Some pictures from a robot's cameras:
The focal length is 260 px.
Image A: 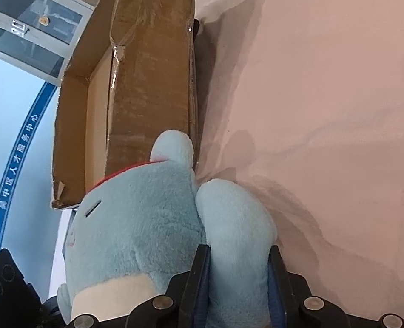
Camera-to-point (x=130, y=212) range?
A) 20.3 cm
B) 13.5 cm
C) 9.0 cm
B
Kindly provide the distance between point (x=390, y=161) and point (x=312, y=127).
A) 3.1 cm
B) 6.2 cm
B
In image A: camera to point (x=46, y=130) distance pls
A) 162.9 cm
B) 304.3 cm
A
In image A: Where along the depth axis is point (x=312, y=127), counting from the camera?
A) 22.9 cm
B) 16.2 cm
B
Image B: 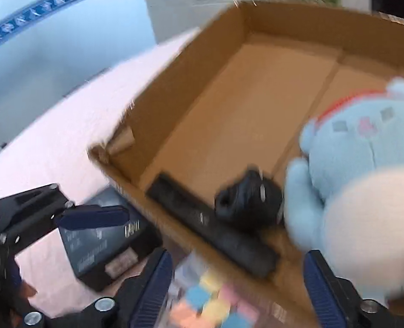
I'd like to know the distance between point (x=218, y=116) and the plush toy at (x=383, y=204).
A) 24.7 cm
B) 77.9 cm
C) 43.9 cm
A
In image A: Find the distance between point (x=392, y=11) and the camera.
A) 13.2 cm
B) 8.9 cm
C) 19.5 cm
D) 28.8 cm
A
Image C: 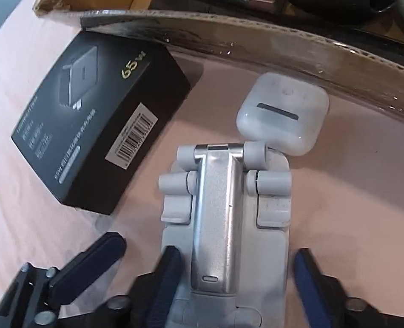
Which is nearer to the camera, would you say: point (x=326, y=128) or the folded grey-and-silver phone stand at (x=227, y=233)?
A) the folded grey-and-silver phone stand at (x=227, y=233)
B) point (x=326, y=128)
A
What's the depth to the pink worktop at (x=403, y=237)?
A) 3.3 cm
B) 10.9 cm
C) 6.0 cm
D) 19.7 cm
B
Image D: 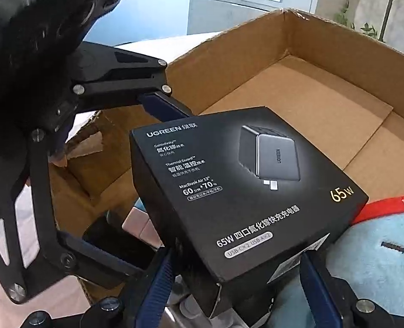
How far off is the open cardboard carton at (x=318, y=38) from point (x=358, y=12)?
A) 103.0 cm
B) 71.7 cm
A
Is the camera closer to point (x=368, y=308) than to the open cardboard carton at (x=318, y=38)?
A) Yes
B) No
A
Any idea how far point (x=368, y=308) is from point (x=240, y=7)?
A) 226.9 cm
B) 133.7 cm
B
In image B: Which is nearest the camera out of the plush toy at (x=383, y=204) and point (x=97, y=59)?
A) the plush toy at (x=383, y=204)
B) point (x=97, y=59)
A
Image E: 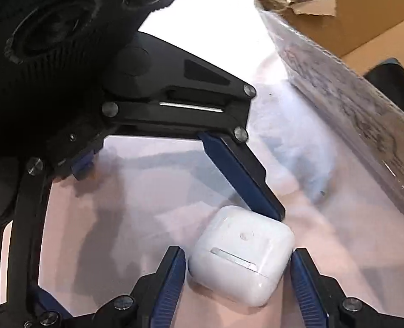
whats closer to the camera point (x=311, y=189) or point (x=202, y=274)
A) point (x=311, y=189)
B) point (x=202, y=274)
B
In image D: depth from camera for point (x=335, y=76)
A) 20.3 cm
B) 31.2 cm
B
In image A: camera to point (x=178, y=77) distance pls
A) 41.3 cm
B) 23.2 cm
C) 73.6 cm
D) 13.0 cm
B
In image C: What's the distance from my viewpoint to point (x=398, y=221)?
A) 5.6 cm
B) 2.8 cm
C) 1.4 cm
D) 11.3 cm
D
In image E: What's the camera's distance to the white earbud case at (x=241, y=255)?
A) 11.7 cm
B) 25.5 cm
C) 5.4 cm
A
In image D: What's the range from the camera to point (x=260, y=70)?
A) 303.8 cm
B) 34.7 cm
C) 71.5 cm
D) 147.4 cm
B
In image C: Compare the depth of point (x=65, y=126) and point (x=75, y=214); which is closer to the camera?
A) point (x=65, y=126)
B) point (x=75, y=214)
A
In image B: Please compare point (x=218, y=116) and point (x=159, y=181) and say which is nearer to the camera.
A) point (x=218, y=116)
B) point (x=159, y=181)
B
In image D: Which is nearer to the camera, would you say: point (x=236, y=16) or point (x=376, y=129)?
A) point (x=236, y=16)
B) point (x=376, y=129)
B
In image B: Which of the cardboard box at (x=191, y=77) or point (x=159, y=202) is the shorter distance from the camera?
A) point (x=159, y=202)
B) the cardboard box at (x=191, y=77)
A
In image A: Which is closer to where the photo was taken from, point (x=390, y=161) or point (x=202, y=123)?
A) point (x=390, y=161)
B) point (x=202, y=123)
A
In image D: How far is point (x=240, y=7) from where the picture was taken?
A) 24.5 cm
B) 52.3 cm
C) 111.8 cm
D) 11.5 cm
C
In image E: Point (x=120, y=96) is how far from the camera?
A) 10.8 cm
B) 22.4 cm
A
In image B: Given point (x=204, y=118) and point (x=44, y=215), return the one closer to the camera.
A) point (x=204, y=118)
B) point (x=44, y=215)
B
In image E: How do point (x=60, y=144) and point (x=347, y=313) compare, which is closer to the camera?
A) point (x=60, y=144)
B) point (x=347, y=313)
B
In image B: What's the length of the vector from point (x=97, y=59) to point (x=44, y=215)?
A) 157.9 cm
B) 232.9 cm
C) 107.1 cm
A
